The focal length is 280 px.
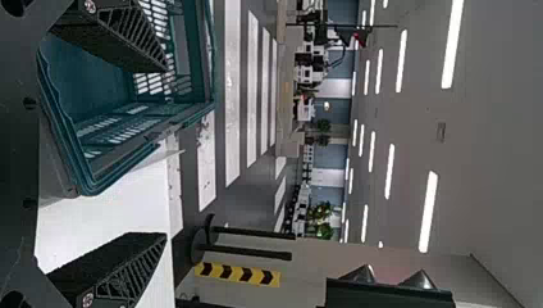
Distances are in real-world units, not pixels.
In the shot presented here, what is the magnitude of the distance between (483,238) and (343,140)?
10549 millimetres

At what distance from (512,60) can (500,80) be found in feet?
0.660

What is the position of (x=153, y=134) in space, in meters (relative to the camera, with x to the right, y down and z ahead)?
(-0.141, -0.022, 0.329)

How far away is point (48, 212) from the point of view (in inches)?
13.80

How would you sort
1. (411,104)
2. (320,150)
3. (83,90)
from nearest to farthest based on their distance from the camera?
(83,90), (411,104), (320,150)

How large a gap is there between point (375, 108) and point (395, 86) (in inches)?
79.86

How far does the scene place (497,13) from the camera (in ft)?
8.742

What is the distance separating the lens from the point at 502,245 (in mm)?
2385

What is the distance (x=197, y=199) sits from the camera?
2.554 meters

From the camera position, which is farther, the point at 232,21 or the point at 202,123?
the point at 232,21

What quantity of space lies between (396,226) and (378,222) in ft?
5.232

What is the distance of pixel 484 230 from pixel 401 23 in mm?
4921

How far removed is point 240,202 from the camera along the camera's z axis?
3936mm

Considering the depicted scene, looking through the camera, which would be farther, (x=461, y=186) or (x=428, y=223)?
(x=428, y=223)

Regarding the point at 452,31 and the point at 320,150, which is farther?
the point at 320,150

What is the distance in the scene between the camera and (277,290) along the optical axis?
2440 millimetres

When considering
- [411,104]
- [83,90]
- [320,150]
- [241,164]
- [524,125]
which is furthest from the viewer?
[320,150]

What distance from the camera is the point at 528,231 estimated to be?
83.39 inches

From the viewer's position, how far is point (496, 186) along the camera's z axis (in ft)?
8.277

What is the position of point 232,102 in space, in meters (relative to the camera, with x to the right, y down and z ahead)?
(-0.468, -0.604, 3.320)

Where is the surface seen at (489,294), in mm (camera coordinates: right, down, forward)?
(1790, 1164, 2260)

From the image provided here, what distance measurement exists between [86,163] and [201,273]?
103.27 inches

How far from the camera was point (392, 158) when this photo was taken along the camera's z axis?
19.963ft
